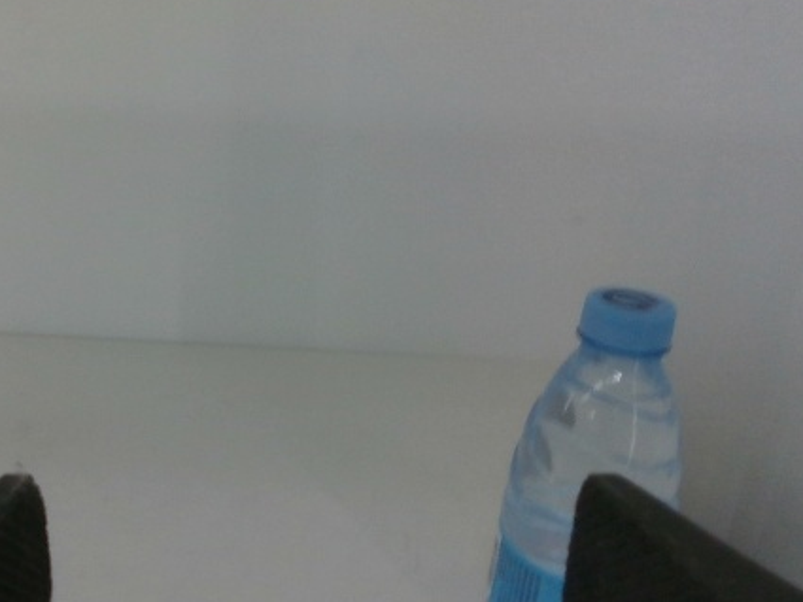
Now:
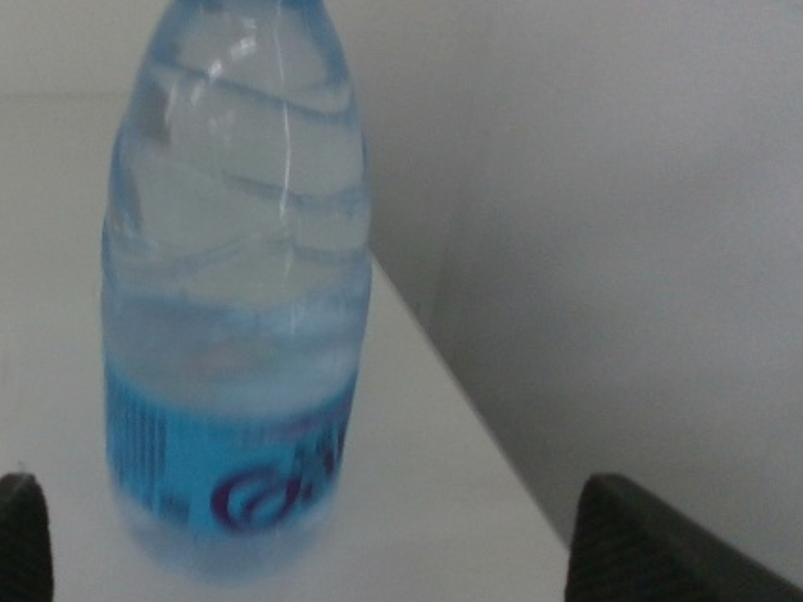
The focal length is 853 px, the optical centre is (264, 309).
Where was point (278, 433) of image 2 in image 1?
hidden
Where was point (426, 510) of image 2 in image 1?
out of view
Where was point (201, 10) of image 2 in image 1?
[592, 360]
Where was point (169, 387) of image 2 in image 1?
[547, 556]
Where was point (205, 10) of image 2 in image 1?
[594, 361]
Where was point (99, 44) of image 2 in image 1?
[457, 316]
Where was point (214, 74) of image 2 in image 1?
[596, 389]
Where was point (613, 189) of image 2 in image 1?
out of view
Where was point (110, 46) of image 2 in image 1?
[465, 318]
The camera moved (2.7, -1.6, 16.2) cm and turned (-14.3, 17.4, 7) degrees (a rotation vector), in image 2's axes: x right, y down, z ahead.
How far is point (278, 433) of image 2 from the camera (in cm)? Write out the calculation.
In image 1: hidden, so can't triangulate
Depth ~ 18.1 cm
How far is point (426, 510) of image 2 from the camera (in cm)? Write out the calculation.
In image 1: out of view, so can't triangulate
Depth ~ 25.2 cm
